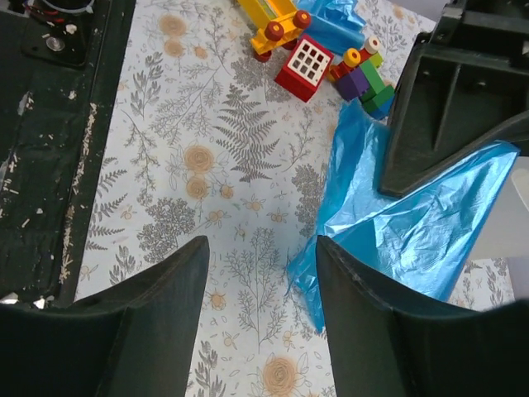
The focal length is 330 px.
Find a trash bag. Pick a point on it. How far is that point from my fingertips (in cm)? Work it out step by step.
Where the fingertips would meet: at (261, 244), depth ≈ 14.9 cm
Trash bag: at (417, 237), depth ≈ 17.7 cm
Forward = object depth - fingertip depth = 17.7 - 14.9 = 2.8 cm
Right of the fingertips ≈ 8.5 cm
Down from the fingertips ≈ 0.0 cm
Straight-line distance = sqrt(forward^2 + right^2 + down^2) = sqrt(2.8^2 + 8.5^2 + 0.0^2) = 8.9 cm
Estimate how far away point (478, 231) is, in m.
0.179
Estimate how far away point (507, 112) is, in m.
0.174
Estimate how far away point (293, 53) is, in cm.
50.7
